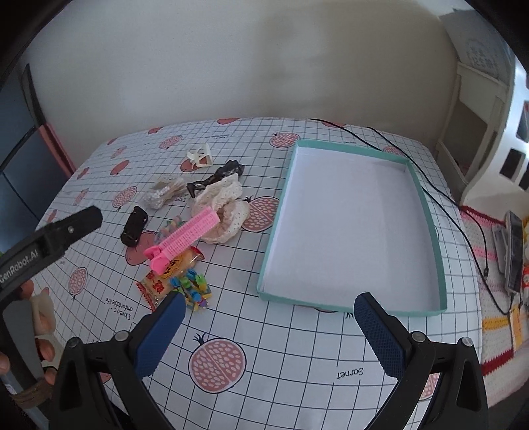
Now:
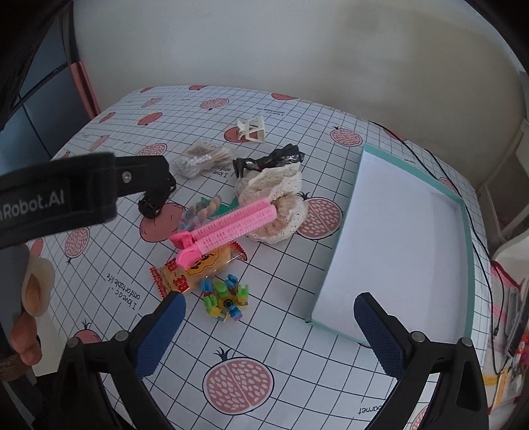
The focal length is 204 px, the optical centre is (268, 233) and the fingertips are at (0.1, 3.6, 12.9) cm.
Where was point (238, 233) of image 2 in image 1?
[192, 238]
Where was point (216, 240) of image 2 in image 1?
[176, 246]
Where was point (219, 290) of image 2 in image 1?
[183, 282]
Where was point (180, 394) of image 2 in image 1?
[173, 382]
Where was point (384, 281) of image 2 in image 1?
[333, 251]
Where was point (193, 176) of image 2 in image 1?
[159, 206]
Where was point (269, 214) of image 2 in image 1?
[212, 218]
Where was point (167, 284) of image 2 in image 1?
[149, 291]
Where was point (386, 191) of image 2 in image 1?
[323, 175]
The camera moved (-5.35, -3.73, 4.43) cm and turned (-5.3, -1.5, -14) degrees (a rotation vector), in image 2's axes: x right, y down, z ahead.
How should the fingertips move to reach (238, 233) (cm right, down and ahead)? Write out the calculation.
Match in image 1: (192, 238)
Lens distortion: too large to triangulate
Depth by eye ≈ 18.8 cm
Right of the camera = (x - centre x) × depth / focal length = (238 - 268) × 18.8 / 204 = -2.8 cm
Down from the camera = (y - centre y) × depth / focal length = (233 - 233) × 18.8 / 204 = 0.0 cm
Offset = (right, down, depth) - fingertips = (-2.8, 0.0, 18.8) - (0.1, 3.6, 12.9) = (-2.9, -3.6, 5.9) cm
Between the fingers? no
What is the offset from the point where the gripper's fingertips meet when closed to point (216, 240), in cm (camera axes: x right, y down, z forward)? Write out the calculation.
Match in image 1: (176, 246)
Lens distortion: small
Corrected for the turn = (176, 246) rotated by (5.3, 1.5, 14) degrees = (184, 205)
Disparity in y = 205 - 240 = -35 px
Pixels from centre = 205 - 233 = -28 px
Depth = (focal length × move down - pixels from centre × move ahead) / disparity = (204 × (-3.73) - (-28) × 4.43) / (-35) = (-760.92 - (-124.04)) / (-35) = -636.88 / (-35) = 18.2 cm
Right of the camera ≈ -4.8 cm
Down from the camera ≈ 0.6 cm
Offset = (right, down, depth) - fingertips = (-4.8, 0.6, 18.2) - (0.1, 3.6, 12.9) = (-4.9, -3.0, 5.3) cm
Between the fingers? no
